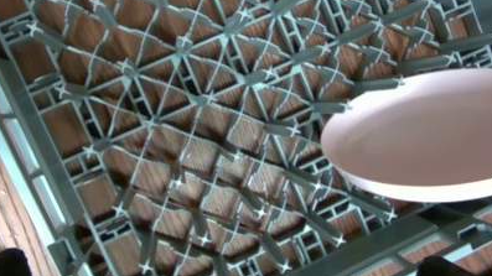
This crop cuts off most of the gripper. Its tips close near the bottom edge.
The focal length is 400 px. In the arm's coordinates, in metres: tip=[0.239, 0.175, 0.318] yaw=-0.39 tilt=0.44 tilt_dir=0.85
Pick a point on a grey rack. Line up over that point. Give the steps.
Grey rack: at (136, 92)
Spot straight below the gripper: (175, 150)
Offset right in the image ≈ -0.038 m
Offset up in the image ≈ 0.059 m
Image right, in the arm's axes = (cos(yaw), sin(yaw)) = (cos(-0.39), sin(-0.39)) = (0.925, -0.380)
Image up, in the arm's axes = (-sin(yaw), cos(yaw)) = (0.380, 0.925)
Move = offset right × image right + offset up × image up = -0.038 × (0.925, -0.380) + 0.059 × (0.380, 0.925) = (-0.013, 0.069) m
New position = tip + move = (0.239, 0.175) + (-0.013, 0.069) = (0.226, 0.244) m
Length of the move = √((-0.013)² + 0.069²) = 0.070 m
Lined up before moving (within 0.02 m)? 0.070 ≥ 0.02, so no
